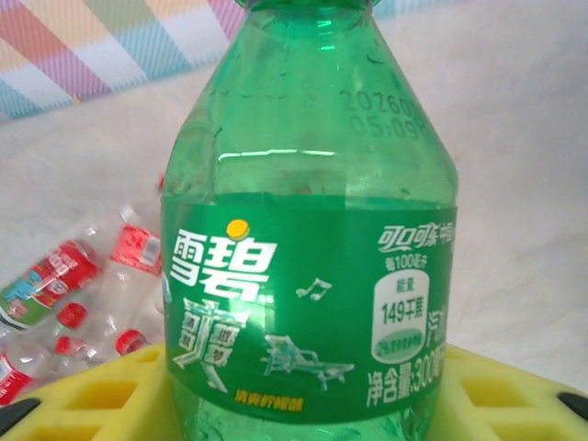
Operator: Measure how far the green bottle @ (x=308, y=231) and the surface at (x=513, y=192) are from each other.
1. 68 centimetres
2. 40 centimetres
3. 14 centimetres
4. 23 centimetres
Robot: 2
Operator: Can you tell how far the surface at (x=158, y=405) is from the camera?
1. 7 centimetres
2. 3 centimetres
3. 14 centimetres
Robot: 1
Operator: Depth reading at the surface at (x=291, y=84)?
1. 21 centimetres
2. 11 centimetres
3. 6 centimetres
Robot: 3
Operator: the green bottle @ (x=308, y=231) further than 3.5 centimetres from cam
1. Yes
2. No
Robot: 1
